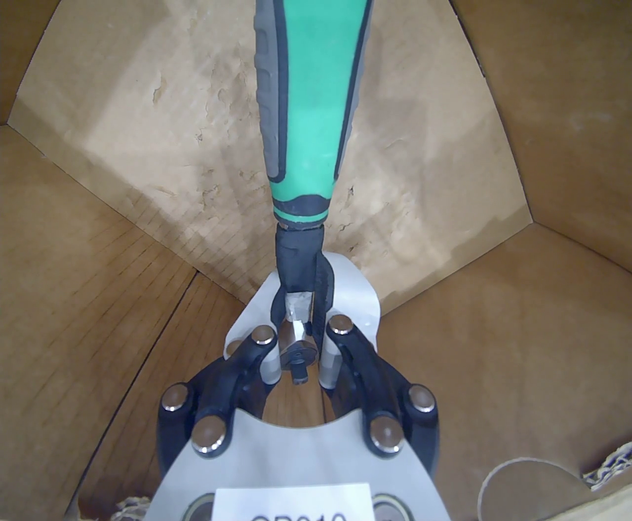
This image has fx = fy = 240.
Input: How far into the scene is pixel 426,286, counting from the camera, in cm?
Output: 20.8 cm
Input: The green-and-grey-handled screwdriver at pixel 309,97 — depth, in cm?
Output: 6.0 cm
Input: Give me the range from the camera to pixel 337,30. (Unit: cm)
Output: 5.0 cm
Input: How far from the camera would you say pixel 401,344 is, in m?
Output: 0.196 m
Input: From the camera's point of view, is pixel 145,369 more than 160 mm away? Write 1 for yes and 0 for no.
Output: 0
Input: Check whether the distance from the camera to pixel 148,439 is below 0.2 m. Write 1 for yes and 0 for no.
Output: 1
